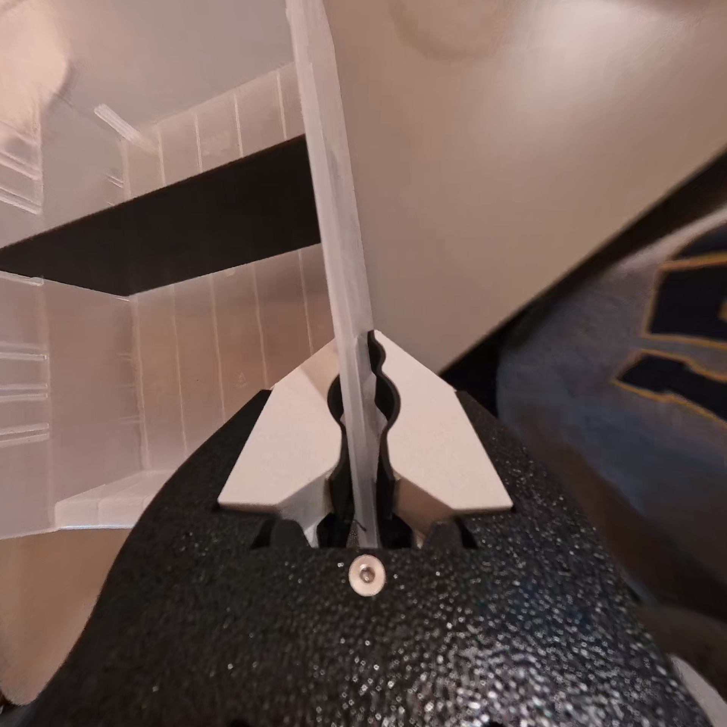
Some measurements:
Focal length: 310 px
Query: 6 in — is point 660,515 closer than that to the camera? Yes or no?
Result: No.
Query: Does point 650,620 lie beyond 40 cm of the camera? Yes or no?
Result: No.
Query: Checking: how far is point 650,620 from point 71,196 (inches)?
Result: 21.0 in.
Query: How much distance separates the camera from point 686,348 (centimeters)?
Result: 17.7 cm.
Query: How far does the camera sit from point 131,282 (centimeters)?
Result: 21.9 cm.
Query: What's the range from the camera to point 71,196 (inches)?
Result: 8.6 in.
